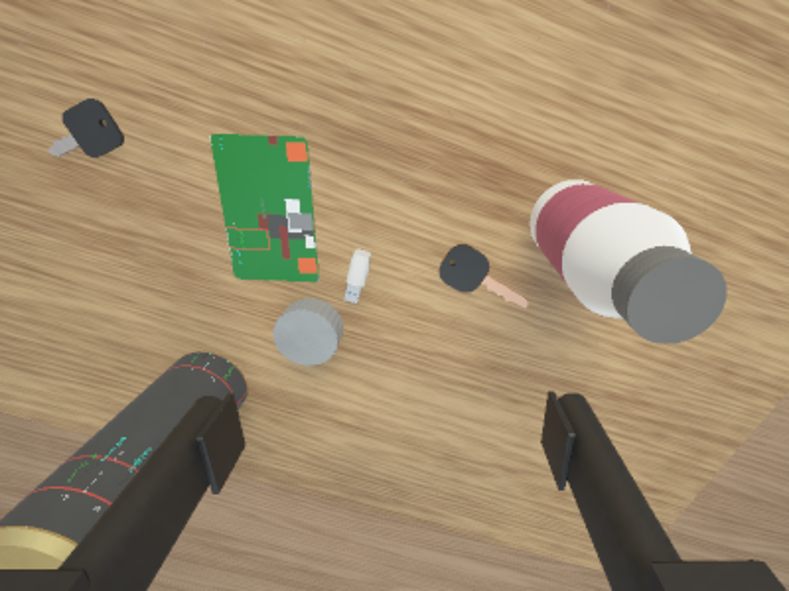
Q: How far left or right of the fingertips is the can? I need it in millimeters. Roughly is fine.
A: It comes to 137 mm left.
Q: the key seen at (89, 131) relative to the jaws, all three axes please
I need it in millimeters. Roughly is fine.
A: 172 mm left, 82 mm up and 135 mm forward.
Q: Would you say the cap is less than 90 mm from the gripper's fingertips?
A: No.
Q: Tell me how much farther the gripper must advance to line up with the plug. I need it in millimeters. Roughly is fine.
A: 120 mm.
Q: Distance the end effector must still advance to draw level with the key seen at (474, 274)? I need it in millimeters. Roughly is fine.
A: 125 mm more.
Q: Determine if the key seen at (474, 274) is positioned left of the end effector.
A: No.
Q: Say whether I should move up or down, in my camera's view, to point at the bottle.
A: Move the hand up.
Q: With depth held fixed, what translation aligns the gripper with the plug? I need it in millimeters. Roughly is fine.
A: 29 mm left and 3 mm up, then it's aligned.
